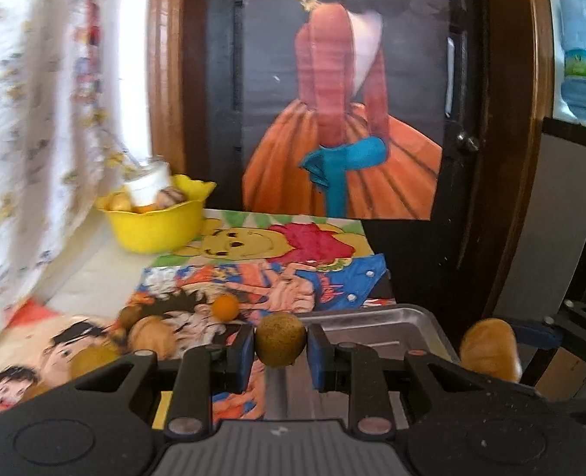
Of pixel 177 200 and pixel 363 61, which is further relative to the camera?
pixel 363 61

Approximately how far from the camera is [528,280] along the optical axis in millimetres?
642

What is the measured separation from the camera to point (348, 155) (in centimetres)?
88.9

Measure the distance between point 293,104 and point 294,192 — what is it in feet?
0.831

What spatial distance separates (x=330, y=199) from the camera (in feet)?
3.084

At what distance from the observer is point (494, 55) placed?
706 millimetres

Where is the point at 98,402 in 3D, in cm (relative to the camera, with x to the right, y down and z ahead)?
(-4.6, 3.9, 5.9)

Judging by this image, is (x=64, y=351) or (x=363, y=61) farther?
(x=363, y=61)

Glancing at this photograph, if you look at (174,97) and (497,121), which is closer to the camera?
(174,97)

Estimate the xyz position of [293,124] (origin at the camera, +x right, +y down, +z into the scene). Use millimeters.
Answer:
(4, -311, 843)

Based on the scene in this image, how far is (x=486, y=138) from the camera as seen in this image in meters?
0.824

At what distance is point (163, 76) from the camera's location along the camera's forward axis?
0.566 metres

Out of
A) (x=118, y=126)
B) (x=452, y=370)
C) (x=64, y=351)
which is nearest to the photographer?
(x=452, y=370)

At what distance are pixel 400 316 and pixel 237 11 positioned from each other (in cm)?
82.6

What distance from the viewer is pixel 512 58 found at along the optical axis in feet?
2.038

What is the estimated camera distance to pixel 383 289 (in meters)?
0.433

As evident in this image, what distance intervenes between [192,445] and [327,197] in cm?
90.9

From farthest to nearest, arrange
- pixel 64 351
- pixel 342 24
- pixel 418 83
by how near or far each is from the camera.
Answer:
pixel 418 83 → pixel 342 24 → pixel 64 351

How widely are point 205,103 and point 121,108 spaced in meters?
0.265

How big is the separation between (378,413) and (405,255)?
103.9cm

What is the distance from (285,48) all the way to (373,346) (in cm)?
75.9

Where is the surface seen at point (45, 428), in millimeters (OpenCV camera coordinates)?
(-52, 40, 44)

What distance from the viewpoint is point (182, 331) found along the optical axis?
36.2 centimetres
